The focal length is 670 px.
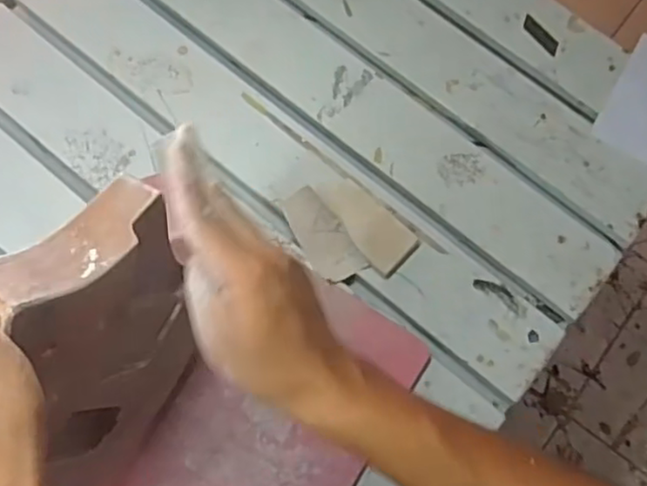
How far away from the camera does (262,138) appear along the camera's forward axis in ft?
2.30

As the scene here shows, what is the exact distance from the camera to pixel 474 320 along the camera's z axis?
2.142ft

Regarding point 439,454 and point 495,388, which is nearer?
point 439,454

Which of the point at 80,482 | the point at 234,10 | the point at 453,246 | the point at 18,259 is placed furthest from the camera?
the point at 234,10

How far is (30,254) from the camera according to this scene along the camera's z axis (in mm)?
368

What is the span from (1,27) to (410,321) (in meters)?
0.54

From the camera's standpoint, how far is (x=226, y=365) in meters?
0.37

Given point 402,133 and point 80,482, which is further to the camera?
point 402,133

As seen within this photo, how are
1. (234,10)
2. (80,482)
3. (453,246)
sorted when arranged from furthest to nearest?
(234,10) > (453,246) > (80,482)

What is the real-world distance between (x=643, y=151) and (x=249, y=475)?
523 millimetres

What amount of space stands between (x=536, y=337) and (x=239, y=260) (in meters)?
0.39

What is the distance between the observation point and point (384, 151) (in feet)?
2.32

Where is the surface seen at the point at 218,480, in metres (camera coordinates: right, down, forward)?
(-0.094, 0.210, 0.596)

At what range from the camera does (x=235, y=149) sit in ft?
2.29

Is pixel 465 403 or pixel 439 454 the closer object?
pixel 439 454

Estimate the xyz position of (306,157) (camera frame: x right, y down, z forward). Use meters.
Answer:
(-0.018, -0.089, 0.694)

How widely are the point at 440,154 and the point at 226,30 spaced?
0.27m

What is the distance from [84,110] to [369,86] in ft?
1.00

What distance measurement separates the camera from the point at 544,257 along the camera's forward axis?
26.59 inches

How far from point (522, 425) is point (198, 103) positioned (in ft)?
3.28

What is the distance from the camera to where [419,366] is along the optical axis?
64.2cm

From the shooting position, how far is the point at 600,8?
5.589 feet

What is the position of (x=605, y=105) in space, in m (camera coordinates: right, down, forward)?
(0.308, -0.150, 0.731)
